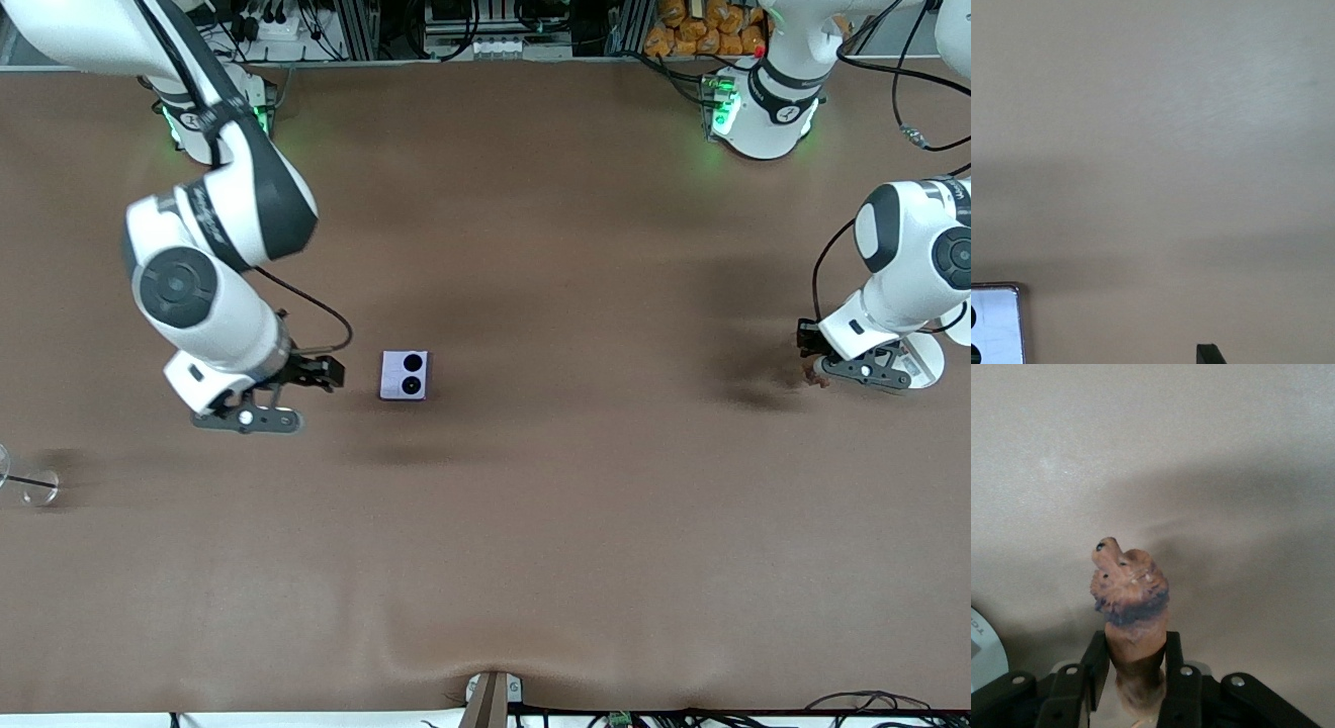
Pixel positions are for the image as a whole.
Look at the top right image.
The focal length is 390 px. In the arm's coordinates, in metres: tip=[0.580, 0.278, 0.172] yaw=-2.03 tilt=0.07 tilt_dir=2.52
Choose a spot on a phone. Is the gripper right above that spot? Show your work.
Phone: at (981, 330)
Spot straight below the gripper: (1096, 242)
Offset right in the image ≈ -0.100 m
Offset up in the image ≈ -0.073 m
Image right, in the arm's axes = (cos(yaw), sin(yaw)) = (cos(-2.03), sin(-2.03)) = (-0.443, -0.896)
Image up, in the arm's axes = (-sin(yaw), cos(yaw)) = (0.896, -0.443)
Move = offset right * image right + offset up * image up = -0.100 * (-0.443, -0.896) + (-0.073) * (0.896, -0.443) = (-0.021, 0.122) m
Goal = tip + move = (0.580, 0.278) + (-0.021, 0.122) = (0.559, 0.400) m
Length of the move = sqrt((-0.021)^2 + 0.122^2) = 0.124 m
Lined up (within 0.02 m)? 0.124 >= 0.02, so no
